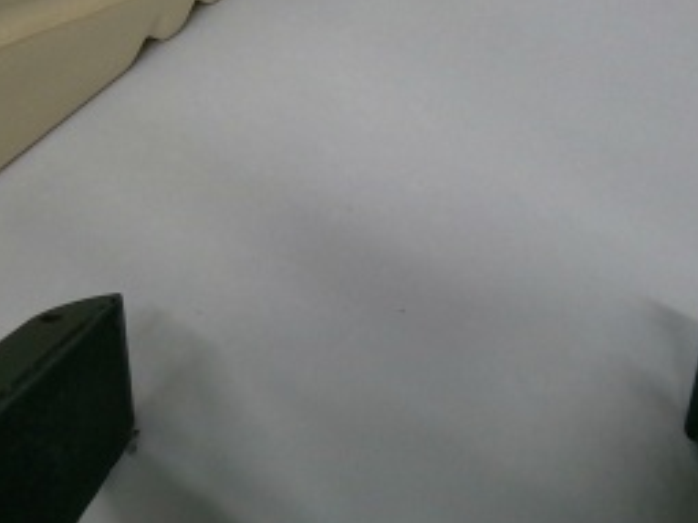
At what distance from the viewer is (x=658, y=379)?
0.328ft

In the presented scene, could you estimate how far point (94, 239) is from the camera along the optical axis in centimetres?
11.4

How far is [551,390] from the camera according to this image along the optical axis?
99mm

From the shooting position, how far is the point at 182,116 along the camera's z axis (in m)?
0.13

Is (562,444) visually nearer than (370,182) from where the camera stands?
Yes

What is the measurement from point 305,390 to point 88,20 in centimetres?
8.1

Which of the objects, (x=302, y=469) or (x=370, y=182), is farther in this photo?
(x=370, y=182)

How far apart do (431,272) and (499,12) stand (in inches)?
2.79

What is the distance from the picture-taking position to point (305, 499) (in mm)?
92

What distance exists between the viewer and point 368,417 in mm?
98

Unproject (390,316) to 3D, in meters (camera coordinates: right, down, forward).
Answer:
(0.007, 0.010, 0.106)

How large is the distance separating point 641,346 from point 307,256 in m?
0.06

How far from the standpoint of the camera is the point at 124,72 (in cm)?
13.3

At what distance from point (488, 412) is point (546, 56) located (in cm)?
8.2

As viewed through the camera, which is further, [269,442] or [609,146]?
[609,146]

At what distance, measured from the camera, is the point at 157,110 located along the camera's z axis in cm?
12.9

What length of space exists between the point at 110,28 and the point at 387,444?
9.6cm

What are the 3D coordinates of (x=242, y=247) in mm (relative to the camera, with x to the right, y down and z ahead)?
(-20, -3, 113)

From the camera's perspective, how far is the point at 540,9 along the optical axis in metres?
0.14

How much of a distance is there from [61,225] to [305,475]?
0.221 feet

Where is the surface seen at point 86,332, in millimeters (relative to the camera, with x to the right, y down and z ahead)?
(-32, 9, 72)
